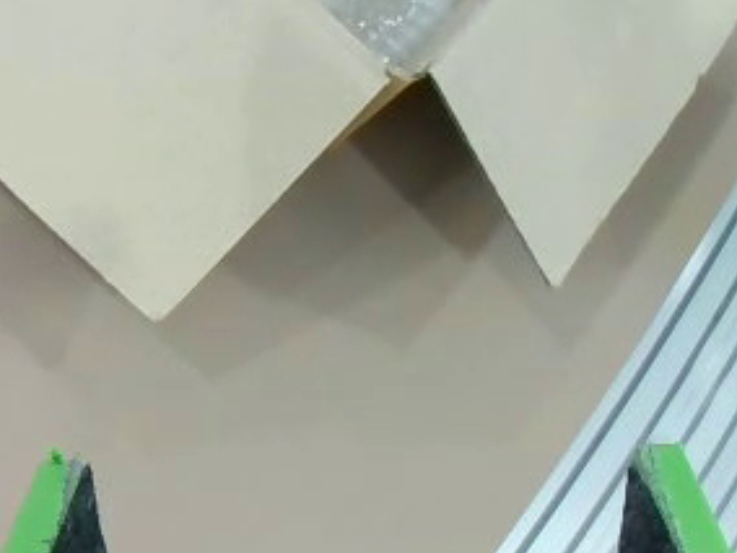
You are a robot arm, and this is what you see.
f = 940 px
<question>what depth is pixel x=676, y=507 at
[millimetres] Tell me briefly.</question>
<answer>In camera coordinates, pixel x=676, y=507 has a depth of 118 mm.</answer>
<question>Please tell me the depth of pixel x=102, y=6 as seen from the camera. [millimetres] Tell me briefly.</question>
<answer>The depth of pixel x=102, y=6 is 328 mm.</answer>
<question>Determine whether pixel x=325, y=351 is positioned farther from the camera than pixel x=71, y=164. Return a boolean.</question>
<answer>True</answer>
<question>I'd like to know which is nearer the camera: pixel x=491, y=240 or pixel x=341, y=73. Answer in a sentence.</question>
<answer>Comparing pixel x=491, y=240 and pixel x=341, y=73, the smaller distance from the camera belongs to pixel x=341, y=73.</answer>
